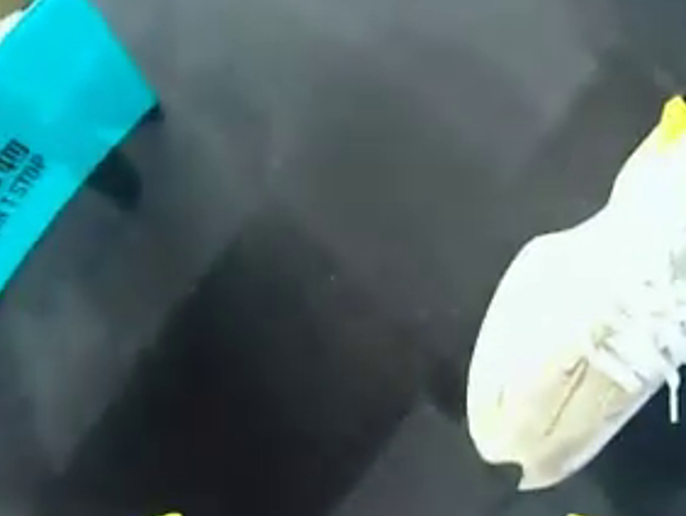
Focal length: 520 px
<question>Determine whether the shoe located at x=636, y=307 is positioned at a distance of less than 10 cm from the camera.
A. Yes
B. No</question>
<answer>B. No</answer>
